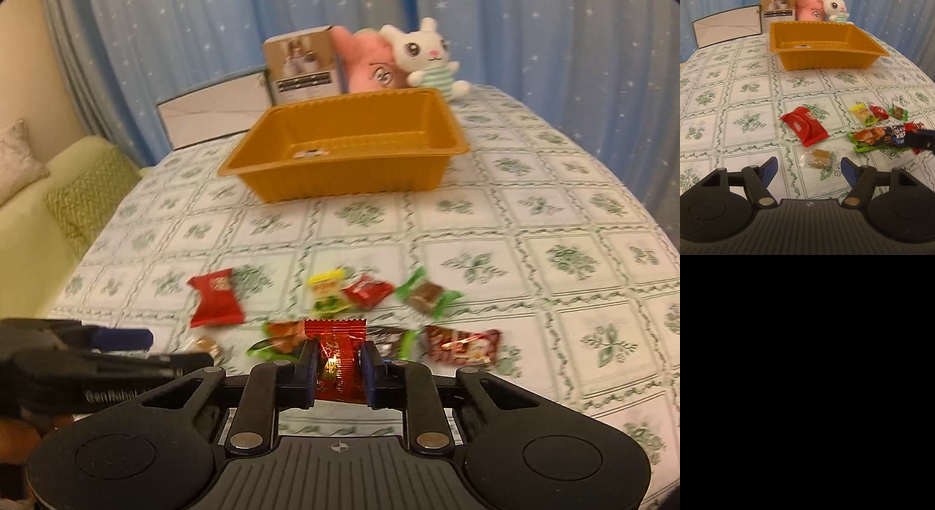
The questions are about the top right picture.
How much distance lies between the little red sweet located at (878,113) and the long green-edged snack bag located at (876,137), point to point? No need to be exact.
6 cm
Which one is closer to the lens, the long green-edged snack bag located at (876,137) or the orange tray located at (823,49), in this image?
the long green-edged snack bag
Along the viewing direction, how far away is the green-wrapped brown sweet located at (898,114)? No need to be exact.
22 cm
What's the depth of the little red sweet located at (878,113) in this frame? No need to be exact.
22 cm
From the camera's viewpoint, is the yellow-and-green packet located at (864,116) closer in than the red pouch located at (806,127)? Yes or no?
no
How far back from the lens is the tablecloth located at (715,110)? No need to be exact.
22 cm
